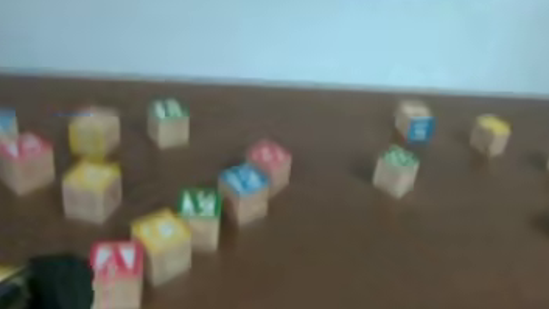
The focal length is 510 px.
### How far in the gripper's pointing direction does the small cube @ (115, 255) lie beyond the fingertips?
~6.5in.

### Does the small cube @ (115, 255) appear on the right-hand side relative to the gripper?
No.

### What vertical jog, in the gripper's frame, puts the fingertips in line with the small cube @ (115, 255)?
6.0in down.

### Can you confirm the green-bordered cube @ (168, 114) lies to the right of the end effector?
No.

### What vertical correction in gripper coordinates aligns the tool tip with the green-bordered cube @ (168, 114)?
5.9in down.

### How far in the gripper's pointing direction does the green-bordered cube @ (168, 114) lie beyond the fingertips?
~13.8in.

